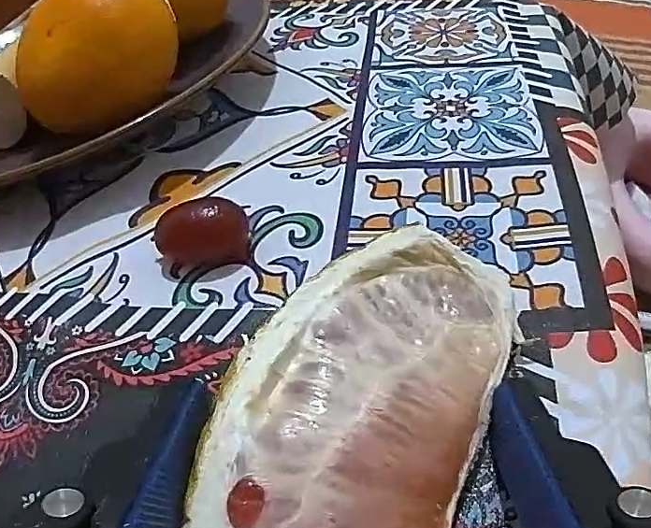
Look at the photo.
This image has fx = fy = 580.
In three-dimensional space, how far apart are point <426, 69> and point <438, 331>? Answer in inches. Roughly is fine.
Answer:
6 inches
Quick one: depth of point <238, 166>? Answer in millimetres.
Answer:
198 millimetres
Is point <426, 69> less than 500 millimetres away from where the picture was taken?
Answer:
yes
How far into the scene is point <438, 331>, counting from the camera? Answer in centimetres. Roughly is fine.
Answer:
12 centimetres
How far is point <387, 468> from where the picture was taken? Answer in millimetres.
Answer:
103 millimetres
